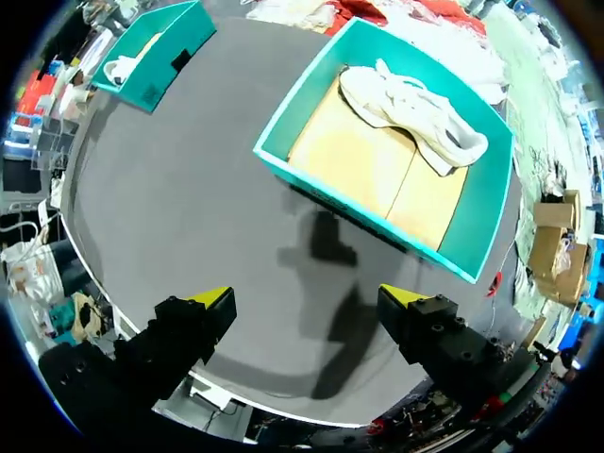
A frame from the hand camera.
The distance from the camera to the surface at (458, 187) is 33.5 cm.
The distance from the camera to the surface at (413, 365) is 36.8 cm.
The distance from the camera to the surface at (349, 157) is 34.1 cm.
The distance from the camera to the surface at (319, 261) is 35.7 cm.
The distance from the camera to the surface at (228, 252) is 36.2 cm.
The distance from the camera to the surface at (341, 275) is 35.7 cm.
